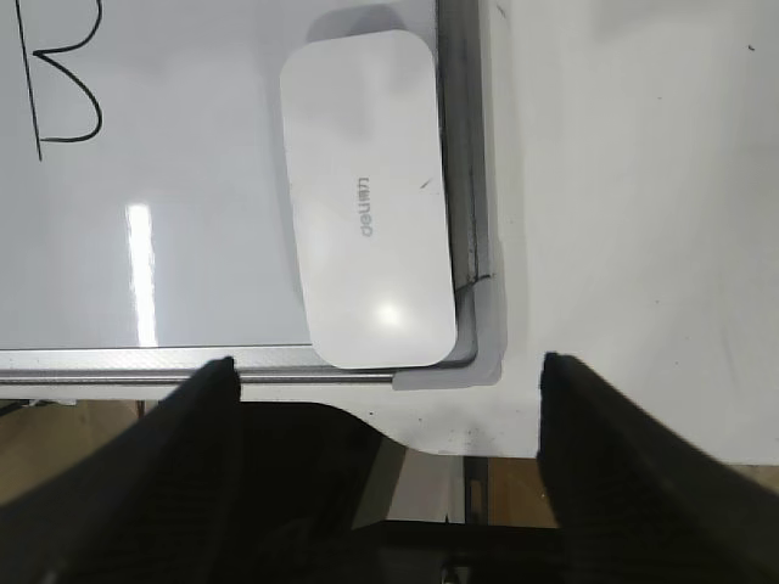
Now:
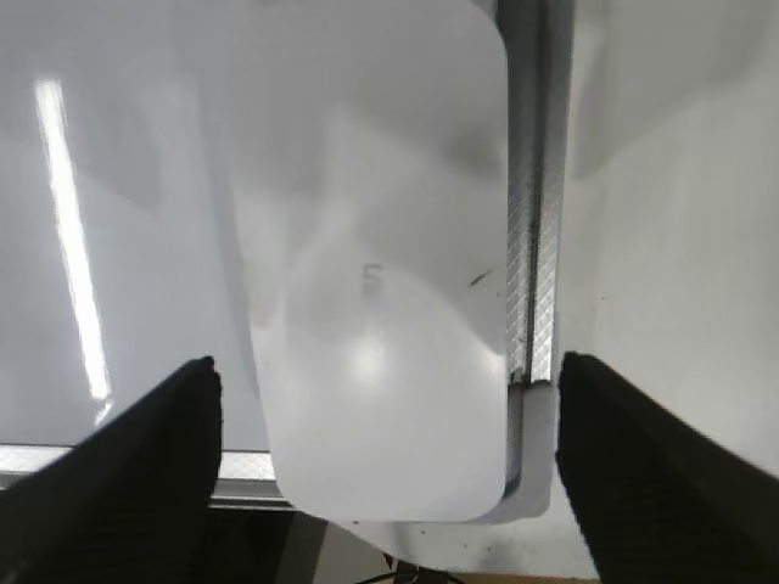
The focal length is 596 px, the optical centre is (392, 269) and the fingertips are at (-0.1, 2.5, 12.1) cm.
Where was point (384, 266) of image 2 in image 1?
[370, 178]
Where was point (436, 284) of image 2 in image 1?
[400, 188]
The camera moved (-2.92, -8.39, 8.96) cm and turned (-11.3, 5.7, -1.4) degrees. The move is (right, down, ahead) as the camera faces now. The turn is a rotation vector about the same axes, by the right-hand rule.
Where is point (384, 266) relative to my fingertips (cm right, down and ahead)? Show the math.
In image 1: (370, 178)
Lens distortion: small
Corrected for the turn = (370, 178) rotated by (11.3, -5.7, 1.4) degrees = (311, 50)
Shift in y = 50 − 266 = -216 px
Pixels from centre = 50 − 269 = -219 px
Depth = (focal length × move down − pixels from centre × move ahead) / shift = (596 × (-8.39) − (-219) × 8.96) / (-216) = (-5000.44 − (-1962.24)) / (-216) = -3038.2 / (-216) = 14.1 cm
Right of the camera = (x − centre x) × depth / focal length = (384 − 392) × 14.1 / 596 = -0.2 cm
Down from the camera = (y − centre y) × depth / focal length = (266 − 269) × 14.1 / 596 = -0.1 cm
Offset = (right, down, depth) − fingertips = (-0.2, -0.1, 14.1) − (-0.1, 2.5, 12.1) = (-0.1, -2.6, 2.0) cm
Between the fingers? no
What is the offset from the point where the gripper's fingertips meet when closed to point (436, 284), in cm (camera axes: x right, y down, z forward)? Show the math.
In image 1: (400, 188)
Lens distortion: small
Corrected for the turn = (400, 188) rotated by (11.3, -5.7, 1.4) degrees = (343, 62)
Shift in y = 62 − 284 = -222 px
Pixels from centre = 62 − 269 = -207 px
Depth = (focal length × move down − pixels from centre × move ahead) / shift = (596 × (-8.39) − (-207) × 8.96) / (-222) = (-5000.44 − (-1854.72)) / (-222) = -3145.72 / (-222) = 14.2 cm
Right of the camera = (x − centre x) × depth / focal length = (436 − 392) × 14.2 / 596 = 1.0 cm
Down from the camera = (y − centre y) × depth / focal length = (284 − 269) × 14.2 / 596 = 0.4 cm
Offset = (right, down, depth) − fingertips = (1.0, 0.4, 14.2) − (-0.1, 2.5, 12.1) = (1.1, -2.1, 2.1) cm
Between the fingers? no
